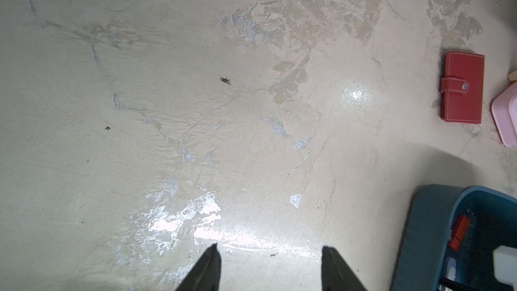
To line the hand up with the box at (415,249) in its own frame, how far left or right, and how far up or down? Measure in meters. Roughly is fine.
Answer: right: 0.20 m / down: 0.18 m
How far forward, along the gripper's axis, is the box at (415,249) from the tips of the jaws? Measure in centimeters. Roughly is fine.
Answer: 14 cm
